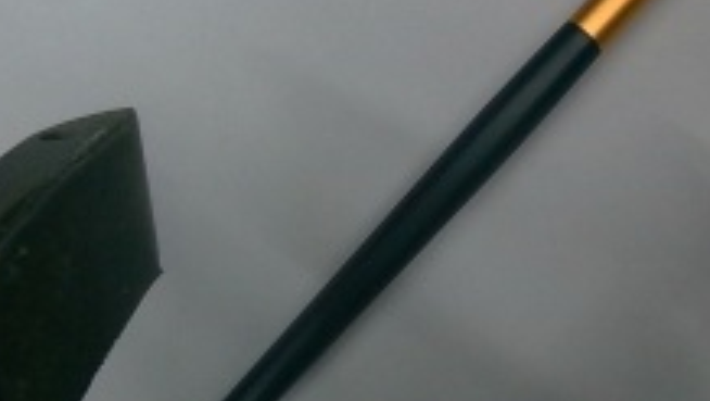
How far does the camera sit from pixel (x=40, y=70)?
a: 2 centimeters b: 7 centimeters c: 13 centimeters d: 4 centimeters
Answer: c
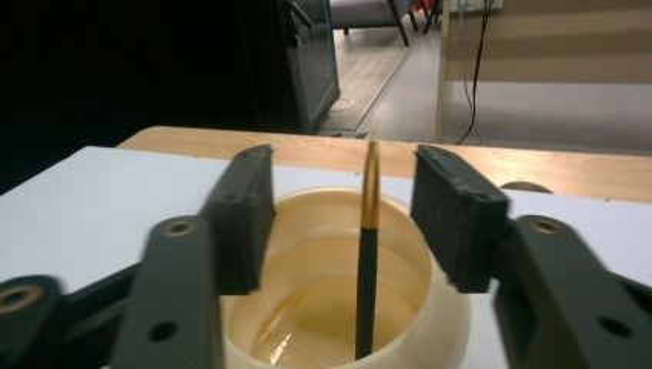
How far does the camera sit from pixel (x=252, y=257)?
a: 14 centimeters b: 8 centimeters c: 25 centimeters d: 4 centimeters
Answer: b
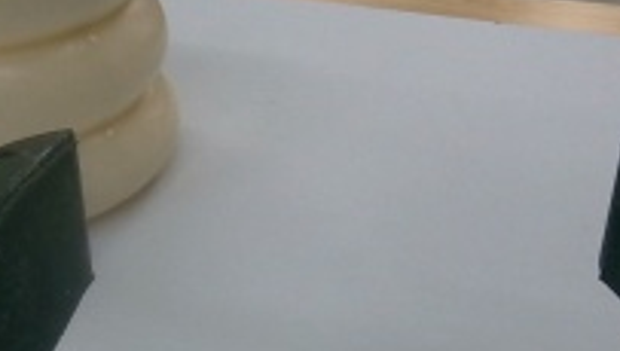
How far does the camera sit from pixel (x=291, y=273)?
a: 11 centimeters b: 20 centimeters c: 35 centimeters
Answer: b
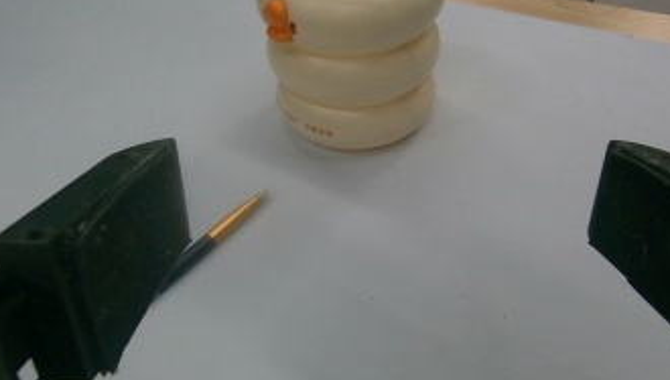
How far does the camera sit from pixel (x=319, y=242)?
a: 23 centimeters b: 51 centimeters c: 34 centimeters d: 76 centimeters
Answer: a
